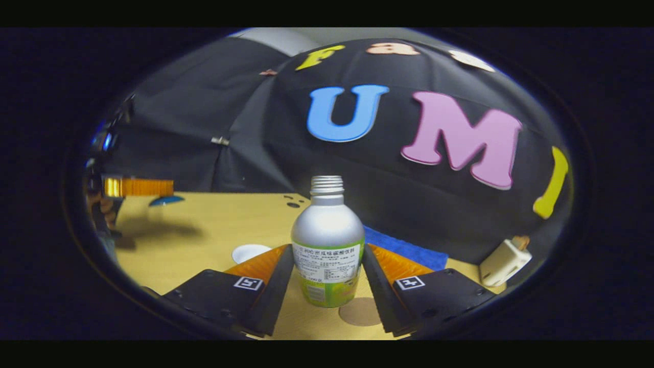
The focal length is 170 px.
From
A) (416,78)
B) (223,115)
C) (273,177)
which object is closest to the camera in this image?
(416,78)

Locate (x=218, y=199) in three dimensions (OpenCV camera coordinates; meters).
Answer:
(-0.422, 0.049, 0.523)

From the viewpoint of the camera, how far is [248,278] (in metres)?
0.072

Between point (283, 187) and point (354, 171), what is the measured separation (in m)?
0.394

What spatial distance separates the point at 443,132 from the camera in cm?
34.0

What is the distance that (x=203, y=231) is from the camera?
0.331 m

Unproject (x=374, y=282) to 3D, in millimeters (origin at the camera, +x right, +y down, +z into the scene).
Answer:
(31, 72, 90)

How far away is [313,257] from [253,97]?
896 millimetres

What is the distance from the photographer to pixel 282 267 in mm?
102

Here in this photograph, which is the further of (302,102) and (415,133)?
(302,102)

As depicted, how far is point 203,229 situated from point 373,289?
0.454 metres

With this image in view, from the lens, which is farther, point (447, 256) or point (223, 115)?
point (223, 115)

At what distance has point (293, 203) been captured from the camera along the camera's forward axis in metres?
0.674

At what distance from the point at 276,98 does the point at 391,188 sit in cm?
73.6

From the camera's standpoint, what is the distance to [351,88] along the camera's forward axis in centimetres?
46.9

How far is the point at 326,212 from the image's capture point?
0.116m

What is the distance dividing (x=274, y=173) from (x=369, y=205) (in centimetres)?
48.6

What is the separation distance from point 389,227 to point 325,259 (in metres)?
0.449

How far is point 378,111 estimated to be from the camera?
0.440 meters

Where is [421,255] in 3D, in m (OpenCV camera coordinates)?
(0.273, 0.222, 0.383)

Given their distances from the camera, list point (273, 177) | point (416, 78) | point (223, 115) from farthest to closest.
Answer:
point (273, 177) → point (223, 115) → point (416, 78)

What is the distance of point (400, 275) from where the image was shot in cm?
8.2

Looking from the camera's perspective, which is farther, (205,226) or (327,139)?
(327,139)
